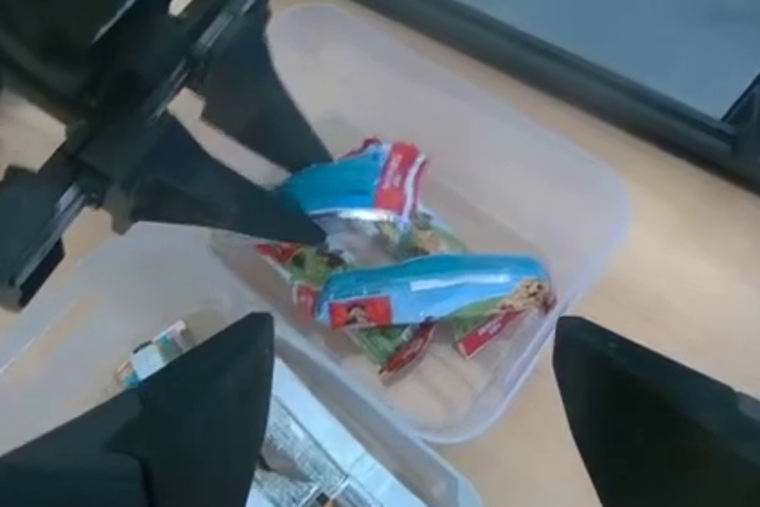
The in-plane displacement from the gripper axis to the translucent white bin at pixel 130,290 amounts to 14.3 centimeters left and 8.0 centimeters down.
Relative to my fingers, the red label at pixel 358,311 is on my left.
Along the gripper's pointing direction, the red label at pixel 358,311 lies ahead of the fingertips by 14.8 centimeters.
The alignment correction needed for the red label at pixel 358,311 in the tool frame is 1.4 centimeters left and 6.6 centimeters down.
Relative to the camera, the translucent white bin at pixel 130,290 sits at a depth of 32.6 centimeters.
